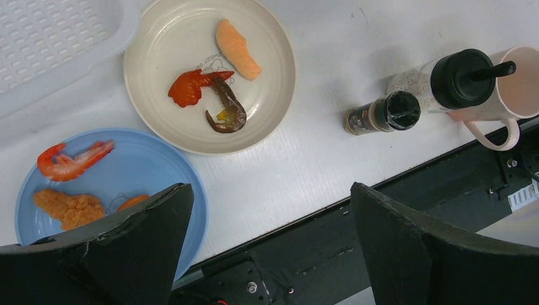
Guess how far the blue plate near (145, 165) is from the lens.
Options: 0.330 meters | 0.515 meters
0.330 meters
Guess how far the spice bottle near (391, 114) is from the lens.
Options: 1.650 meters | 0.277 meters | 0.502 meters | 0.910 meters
0.277 meters
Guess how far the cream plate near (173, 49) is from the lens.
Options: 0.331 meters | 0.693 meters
0.331 meters
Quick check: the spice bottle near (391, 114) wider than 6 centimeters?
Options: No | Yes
No
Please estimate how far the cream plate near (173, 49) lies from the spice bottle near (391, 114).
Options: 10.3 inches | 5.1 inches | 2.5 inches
10.3 inches
